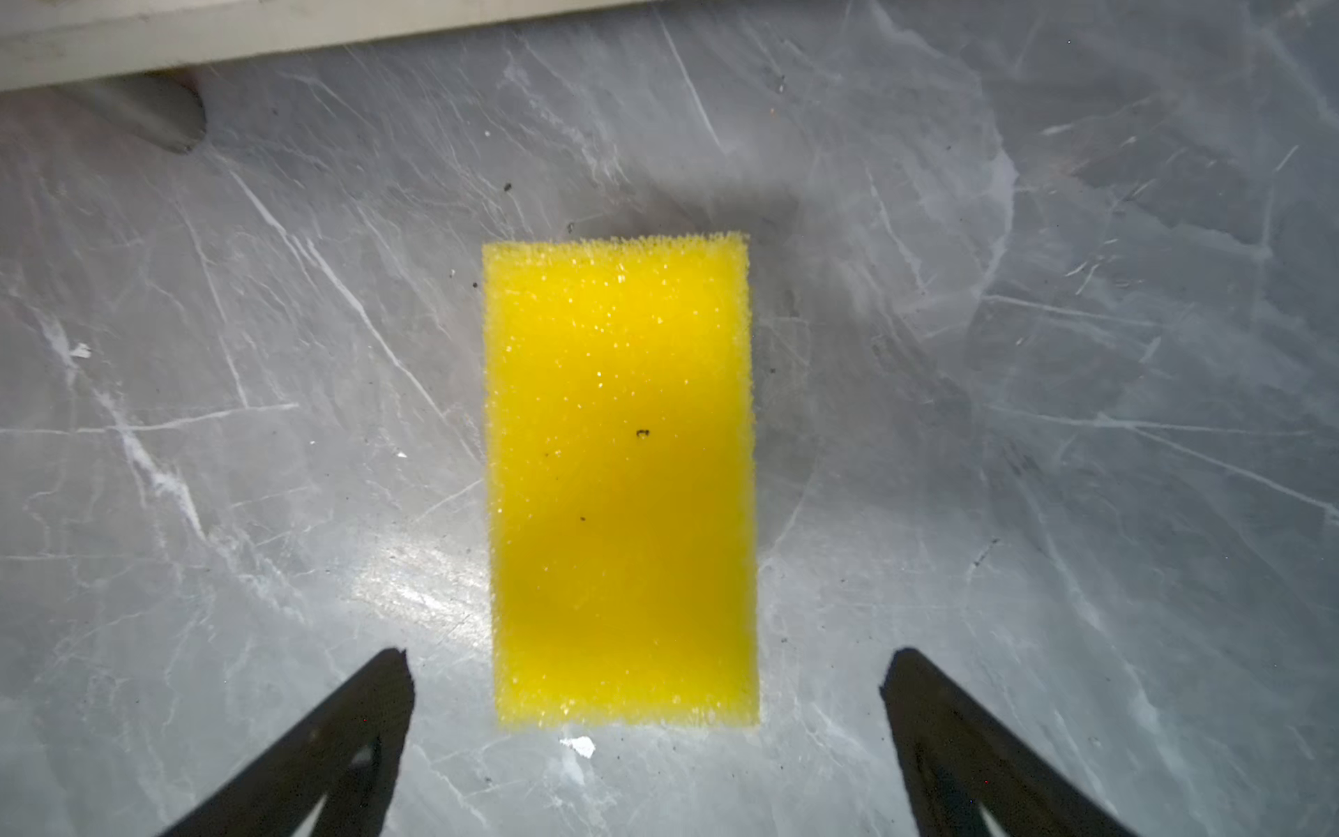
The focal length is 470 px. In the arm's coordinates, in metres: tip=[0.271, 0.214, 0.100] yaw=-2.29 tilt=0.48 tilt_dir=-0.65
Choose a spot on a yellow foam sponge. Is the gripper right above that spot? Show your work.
Yellow foam sponge: at (616, 323)
Going straight down, the gripper lands at: (662, 625)
Offset right in the image ≈ -0.012 m
Offset up in the image ≈ 0.072 m
Image right, in the arm's axes = (cos(yaw), sin(yaw)) = (cos(-2.29), sin(-2.29)) = (-0.659, -0.752)
Image up, in the arm's axes = (-sin(yaw), cos(yaw)) = (0.752, -0.659)
Move = offset right × image right + offset up × image up = -0.012 × (-0.659, -0.752) + 0.072 × (0.752, -0.659) = (0.062, -0.038) m
Goal = tip + move = (0.271, 0.214) + (0.062, -0.038) = (0.333, 0.176) m
Length of the move = √(0.062² + (-0.038)²) = 0.073 m
Lined up (within 0.02 m)? 0.073 ≥ 0.02, so no
